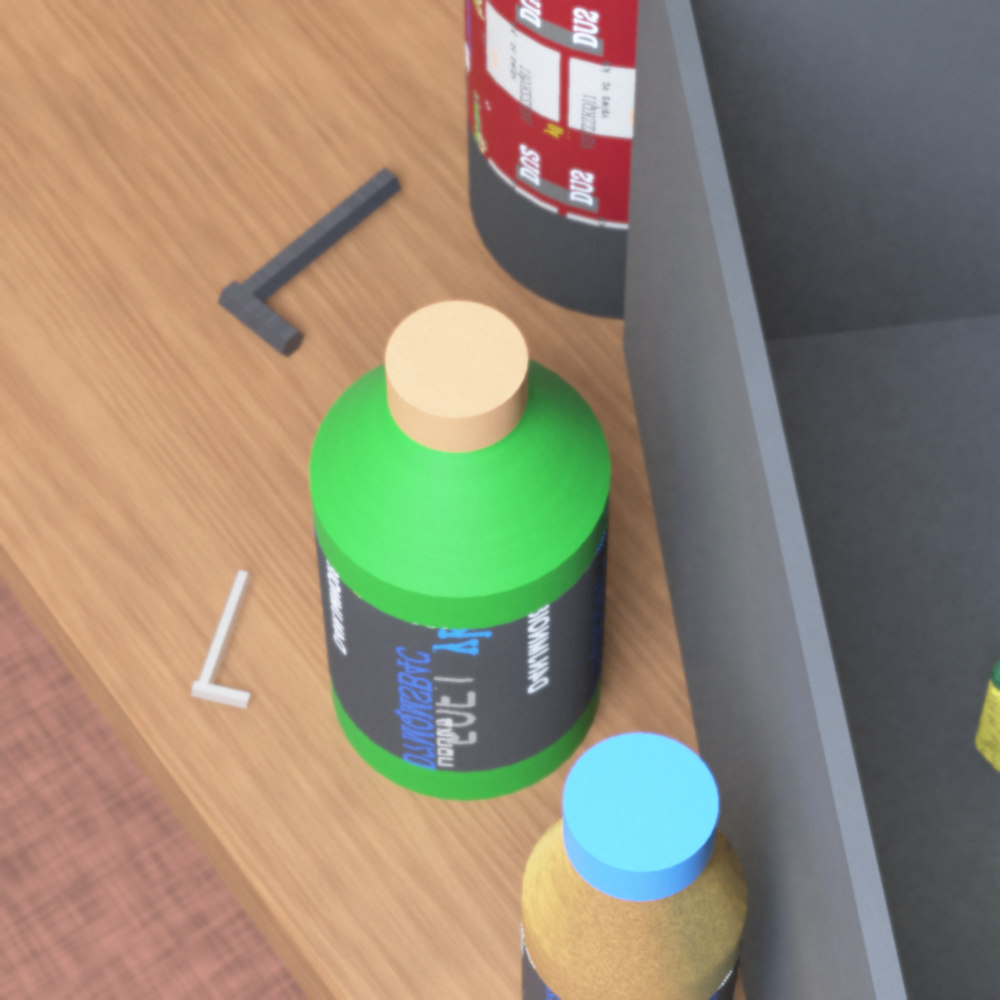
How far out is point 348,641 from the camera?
0.730 metres

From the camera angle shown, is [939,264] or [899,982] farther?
[939,264]

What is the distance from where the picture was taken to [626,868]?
61.2 centimetres

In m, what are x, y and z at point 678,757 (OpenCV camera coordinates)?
(0.035, 0.050, 0.624)

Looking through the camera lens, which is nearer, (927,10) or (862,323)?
(927,10)

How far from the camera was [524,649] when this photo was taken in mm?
715

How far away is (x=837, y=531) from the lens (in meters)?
0.807

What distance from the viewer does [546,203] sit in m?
0.815

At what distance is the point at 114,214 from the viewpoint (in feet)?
2.843

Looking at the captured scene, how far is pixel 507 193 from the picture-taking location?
0.825m

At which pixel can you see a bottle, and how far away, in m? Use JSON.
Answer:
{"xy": [634, 883], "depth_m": 0.616}

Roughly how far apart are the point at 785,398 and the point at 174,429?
159 mm

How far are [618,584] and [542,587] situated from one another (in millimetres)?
108

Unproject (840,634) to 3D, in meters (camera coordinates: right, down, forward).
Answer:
(0.084, 0.033, 0.791)

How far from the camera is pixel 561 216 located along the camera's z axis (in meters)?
0.816

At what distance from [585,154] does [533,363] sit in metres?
0.094

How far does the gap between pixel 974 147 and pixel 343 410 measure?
7.11 inches

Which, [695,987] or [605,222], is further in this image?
[605,222]
